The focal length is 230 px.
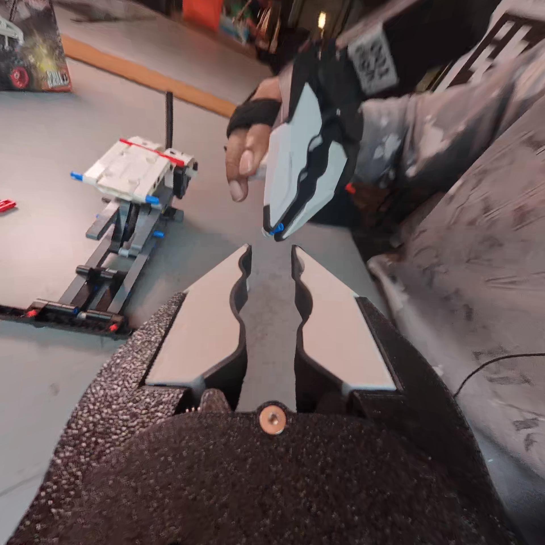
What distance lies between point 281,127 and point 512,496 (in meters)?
0.340

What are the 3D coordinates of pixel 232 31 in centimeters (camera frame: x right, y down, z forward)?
(-40.1, -241.9, 229.9)

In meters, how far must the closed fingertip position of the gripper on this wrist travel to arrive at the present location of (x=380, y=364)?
0.100

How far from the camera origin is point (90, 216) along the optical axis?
0.236 metres

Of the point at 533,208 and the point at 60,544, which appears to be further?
the point at 533,208

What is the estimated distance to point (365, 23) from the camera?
0.556 ft

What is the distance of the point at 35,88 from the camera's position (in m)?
0.349

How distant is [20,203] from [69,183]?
0.053m

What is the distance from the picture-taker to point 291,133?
0.141 m

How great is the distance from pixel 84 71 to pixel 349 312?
70.5 centimetres

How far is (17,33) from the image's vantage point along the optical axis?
307 mm

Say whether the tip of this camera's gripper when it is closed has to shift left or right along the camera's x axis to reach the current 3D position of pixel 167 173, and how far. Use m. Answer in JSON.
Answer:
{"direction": "left", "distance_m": 0.100}

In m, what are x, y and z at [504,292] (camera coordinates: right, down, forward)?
(0.199, 0.017, 0.196)

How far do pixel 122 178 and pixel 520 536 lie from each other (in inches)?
17.10

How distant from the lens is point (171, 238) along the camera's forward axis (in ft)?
0.838

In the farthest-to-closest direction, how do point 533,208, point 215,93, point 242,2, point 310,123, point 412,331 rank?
point 242,2
point 215,93
point 412,331
point 533,208
point 310,123

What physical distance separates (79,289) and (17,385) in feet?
0.222

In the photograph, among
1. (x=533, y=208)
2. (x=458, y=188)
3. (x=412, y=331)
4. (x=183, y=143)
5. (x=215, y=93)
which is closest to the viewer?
(x=533, y=208)

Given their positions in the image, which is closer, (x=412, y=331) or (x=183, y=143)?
(x=412, y=331)

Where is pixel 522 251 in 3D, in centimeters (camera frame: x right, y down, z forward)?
(21.0, -1.8, 19.2)

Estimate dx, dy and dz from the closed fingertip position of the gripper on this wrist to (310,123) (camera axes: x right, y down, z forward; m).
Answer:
(0.026, -0.087, 0.003)

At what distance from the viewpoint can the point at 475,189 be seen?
0.248 meters

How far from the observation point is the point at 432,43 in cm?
14.5

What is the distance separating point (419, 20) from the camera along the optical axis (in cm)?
13.9

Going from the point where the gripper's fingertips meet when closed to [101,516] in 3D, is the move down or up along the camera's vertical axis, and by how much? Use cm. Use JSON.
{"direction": "down", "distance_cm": 5.6}

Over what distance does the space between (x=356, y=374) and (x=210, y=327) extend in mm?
49
